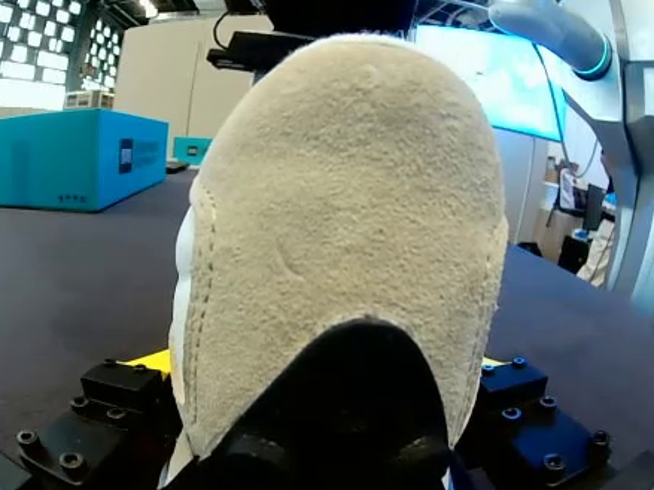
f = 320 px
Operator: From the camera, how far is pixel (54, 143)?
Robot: About 0.291 meters.
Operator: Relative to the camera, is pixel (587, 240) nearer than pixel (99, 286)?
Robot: no
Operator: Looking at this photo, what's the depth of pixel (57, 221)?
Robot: Close to 0.283 meters.
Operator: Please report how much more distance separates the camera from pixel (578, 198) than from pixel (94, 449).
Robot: Close to 2.100 meters.
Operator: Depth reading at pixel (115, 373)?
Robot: The camera is 0.064 meters from pixel (115, 373).
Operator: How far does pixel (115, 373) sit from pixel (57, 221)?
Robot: I'd say 0.358 meters.
